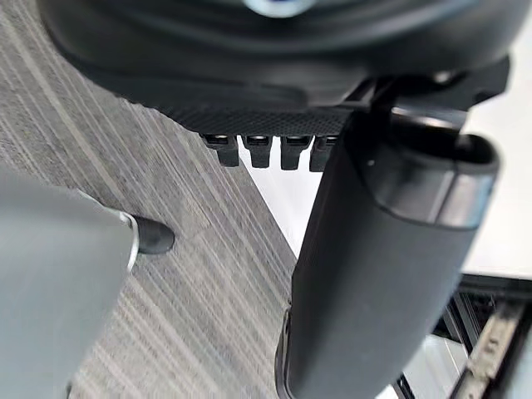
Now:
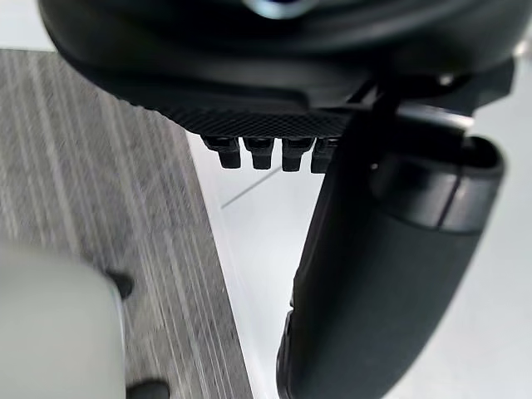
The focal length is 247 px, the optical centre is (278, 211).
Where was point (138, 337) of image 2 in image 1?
[191, 233]
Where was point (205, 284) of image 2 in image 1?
[235, 178]
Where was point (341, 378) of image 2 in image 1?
on the gripper
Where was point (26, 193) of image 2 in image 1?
[22, 112]
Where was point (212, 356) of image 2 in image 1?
[260, 238]
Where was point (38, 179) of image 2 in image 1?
[28, 95]
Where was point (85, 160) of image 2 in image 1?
[68, 65]
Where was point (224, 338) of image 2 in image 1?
[266, 223]
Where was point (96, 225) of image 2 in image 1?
[108, 135]
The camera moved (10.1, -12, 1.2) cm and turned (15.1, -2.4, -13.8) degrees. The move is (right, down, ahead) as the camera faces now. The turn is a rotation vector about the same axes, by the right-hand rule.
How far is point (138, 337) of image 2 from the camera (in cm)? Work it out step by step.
Match in image 1: (191, 233)
Lens distortion: small
Without the rotation = (191, 233) rotated by (-15.1, 2.4, 13.8) degrees = (188, 279)
Parallax in y = 279 - 337 = -58 px
Pixels from centre = 279 - 211 = 68 px
Depth = (focal length × move down - pixels from centre × move ahead) / parallax = (247 × (-12) - 68 × 1.2) / (-58) = (-2964 - 81.6) / (-58) = -3045.6 / (-58) = 52.5 cm
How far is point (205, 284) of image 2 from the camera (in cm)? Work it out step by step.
Match in image 1: (235, 178)
Lens distortion: small
Without the rotation = (235, 178) rotated by (-15.1, 2.4, 13.8) degrees = (247, 235)
Parallax in y = 235 - 284 = -49 px
Pixels from centre = 235 - 211 = 24 px
Depth = (focal length × move down - pixels from centre × move ahead) / parallax = (247 × (-12) - 24 × 1.2) / (-49) = (-2964 - 28.8) / (-49) = -2992.8 / (-49) = 61.1 cm
